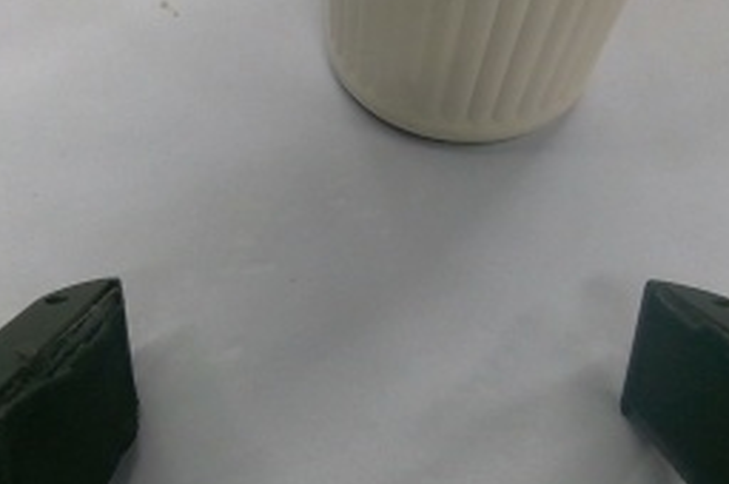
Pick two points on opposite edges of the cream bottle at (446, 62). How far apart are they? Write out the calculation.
True size ≈ 5.1 cm
Opposite edges: (331, 62), (593, 62)
Size in the image = 593 - 331 = 262 px
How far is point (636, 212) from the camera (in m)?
0.120
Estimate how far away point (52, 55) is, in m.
0.134
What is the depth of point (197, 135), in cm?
12.5
